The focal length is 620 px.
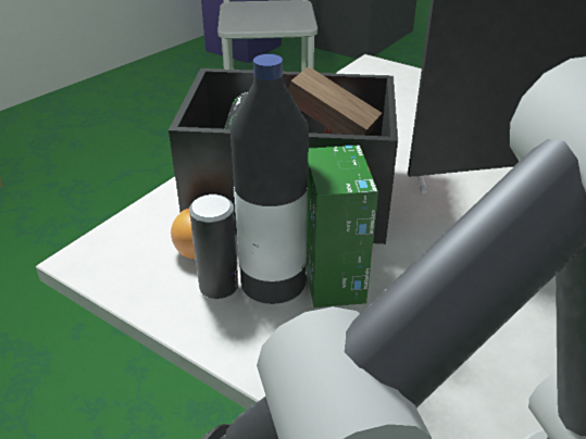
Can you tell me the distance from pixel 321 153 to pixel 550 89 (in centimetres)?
43.1

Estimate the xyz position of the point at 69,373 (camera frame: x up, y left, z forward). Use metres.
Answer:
(-0.450, 0.655, 1.796)

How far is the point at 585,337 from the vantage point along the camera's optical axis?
41.8cm

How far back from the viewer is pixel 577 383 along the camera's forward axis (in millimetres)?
460

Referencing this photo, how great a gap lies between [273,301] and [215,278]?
8.0cm

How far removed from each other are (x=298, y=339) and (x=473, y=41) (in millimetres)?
515

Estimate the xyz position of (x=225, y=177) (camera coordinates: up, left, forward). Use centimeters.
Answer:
(5.8, 9.3, 85.6)

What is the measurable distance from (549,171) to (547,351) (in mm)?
486

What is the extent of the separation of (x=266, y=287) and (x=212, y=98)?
0.365 meters

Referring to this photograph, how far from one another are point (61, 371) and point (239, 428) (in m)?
1.620

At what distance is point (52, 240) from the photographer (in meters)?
2.289

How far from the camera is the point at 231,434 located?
35.9 centimetres

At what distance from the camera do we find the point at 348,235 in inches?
28.67

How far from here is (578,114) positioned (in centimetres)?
32.3

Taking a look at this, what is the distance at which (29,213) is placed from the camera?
7.956 ft

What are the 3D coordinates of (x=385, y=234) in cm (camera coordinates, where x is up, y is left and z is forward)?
(-2.1, -13.1, 88.8)

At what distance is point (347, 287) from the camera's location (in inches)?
30.67

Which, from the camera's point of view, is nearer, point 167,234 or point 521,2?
point 521,2

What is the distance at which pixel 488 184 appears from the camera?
3.358 ft
